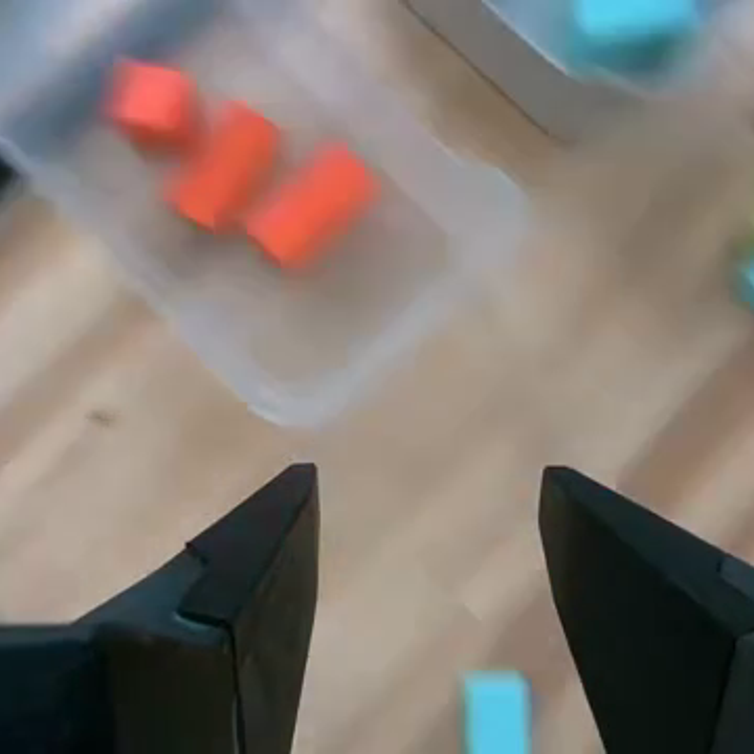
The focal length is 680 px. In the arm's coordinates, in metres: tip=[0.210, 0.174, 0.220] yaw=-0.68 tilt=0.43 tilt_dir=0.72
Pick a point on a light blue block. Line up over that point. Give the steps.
Light blue block: pixel (495, 688)
Going straight down, the gripper lands at: (373, 458)
Error right in the picture ≈ 0.059 m
Error up in the picture ≈ -0.113 m
Picture right, in the arm's axes = (cos(yaw), sin(yaw)) = (cos(-0.68), sin(-0.68)) = (0.778, -0.629)
Picture up, in the arm's axes = (-sin(yaw), cos(yaw)) = (0.629, 0.778)
Move = error right · picture right + error up · picture up = 0.059 · (0.778, -0.629) + (-0.113) · (0.629, 0.778) = (-0.025, -0.125) m
New position = tip + move = (0.210, 0.174) + (-0.025, -0.125) = (0.185, 0.049) m
Length of the move = √((-0.025)² + (-0.125)²) = 0.127 m
Lined up to begin with (within 0.02 m)? 0.127 ≥ 0.02, so no
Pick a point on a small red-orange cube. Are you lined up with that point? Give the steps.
Small red-orange cube: pixel (151, 101)
Going straight down, the gripper lands at: (373, 458)
Error right in the picture ≈ -0.103 m
Error up in the picture ≈ 0.165 m
Picture right, in the arm's axes = (cos(yaw), sin(yaw)) = (cos(-0.68), sin(-0.68)) = (0.778, -0.629)
Picture up, in the arm's axes = (-sin(yaw), cos(yaw)) = (0.629, 0.778)
Move = error right · picture right + error up · picture up = -0.103 · (0.778, -0.629) + 0.165 · (0.629, 0.778) = (0.024, 0.193) m
New position = tip + move = (0.210, 0.174) + (0.024, 0.193) = (0.234, 0.367) m
Length of the move = √(0.024² + 0.193²) = 0.194 m
Lined up (within 0.02 m)? 0.194 ≥ 0.02, so no
